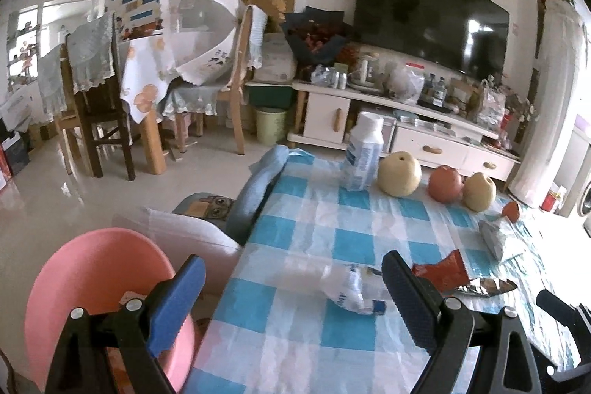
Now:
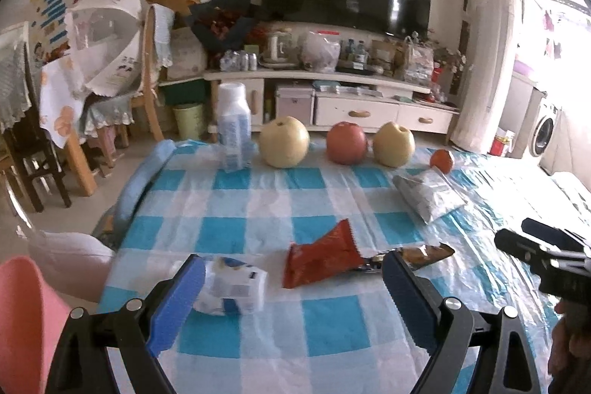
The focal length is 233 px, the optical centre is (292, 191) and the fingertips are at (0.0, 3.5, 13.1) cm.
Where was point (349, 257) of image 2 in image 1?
[460, 279]
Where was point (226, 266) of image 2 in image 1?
[373, 274]
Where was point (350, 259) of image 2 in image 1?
[460, 280]
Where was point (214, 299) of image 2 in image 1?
[363, 300]
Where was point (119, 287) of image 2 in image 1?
[254, 281]
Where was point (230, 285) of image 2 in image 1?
[380, 289]
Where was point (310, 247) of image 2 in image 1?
[433, 267]
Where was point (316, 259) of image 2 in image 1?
[438, 277]
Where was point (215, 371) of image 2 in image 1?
[353, 361]
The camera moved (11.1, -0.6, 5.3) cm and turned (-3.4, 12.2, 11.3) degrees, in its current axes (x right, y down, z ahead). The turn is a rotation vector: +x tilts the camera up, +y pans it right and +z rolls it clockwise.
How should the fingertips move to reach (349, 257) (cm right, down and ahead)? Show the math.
Same point in image 1: (460, 279)
Lens distortion: too large to triangulate
Depth ≈ 19.4 cm
Right of the camera ≈ 4.9 cm
Down from the camera ≈ 5.7 cm
Offset = (right, down, depth) − fingertips = (4.9, 5.7, 19.4) − (0.0, 3.5, 13.1) = (4.9, 2.2, 6.3) cm
Is that point where the fingertips would close? no
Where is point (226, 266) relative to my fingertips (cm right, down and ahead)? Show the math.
Same point in image 1: (373, 274)
Lens distortion: too large to triangulate
Depth ≈ 19.5 cm
Right of the camera ≈ -6.0 cm
Down from the camera ≈ 6.7 cm
Offset = (right, down, depth) − fingertips = (-6.0, 6.7, 19.5) − (0.0, 3.5, 13.1) = (-6.0, 3.2, 6.4) cm
Is that point where the fingertips would close? no
